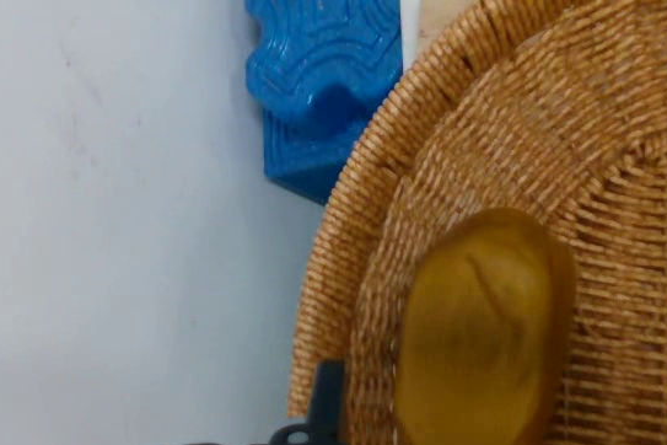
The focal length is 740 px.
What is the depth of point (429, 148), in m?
0.25
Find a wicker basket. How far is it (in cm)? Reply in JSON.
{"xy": [619, 122], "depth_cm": 26.7}
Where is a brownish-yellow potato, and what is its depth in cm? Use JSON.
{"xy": [488, 310], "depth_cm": 22.9}
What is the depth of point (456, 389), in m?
0.23
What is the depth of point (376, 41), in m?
0.41
